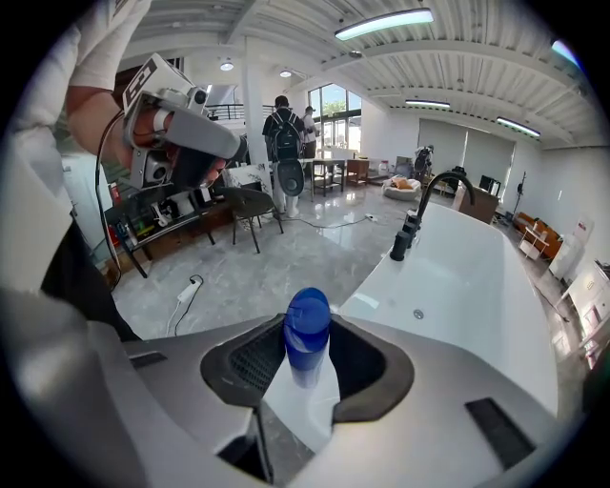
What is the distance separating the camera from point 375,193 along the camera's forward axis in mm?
3238

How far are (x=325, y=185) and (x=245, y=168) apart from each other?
194.4 cm

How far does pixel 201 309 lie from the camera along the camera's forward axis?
0.906m

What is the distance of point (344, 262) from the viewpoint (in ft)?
4.259

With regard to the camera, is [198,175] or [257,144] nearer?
[198,175]

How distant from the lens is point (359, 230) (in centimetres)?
177.6

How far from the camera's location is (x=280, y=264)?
131.7cm

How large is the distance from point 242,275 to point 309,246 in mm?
733

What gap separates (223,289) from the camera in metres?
1.076

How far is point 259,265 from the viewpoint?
131.5 centimetres

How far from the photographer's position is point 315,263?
1.310 meters

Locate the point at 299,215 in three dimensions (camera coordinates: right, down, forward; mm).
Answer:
(-96, -452, 2214)

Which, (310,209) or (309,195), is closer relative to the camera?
(310,209)

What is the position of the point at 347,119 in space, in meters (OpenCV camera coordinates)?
(1.423, -4.302, 3.923)

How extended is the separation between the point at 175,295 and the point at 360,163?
14.859 ft

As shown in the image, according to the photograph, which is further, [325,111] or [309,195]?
[325,111]

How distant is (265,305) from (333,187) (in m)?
3.588

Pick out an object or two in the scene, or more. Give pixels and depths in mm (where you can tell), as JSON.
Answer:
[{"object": "standing person", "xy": [285, 143]}, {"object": "black faucet", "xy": [400, 245], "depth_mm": 376}, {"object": "bottle", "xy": [307, 324]}]
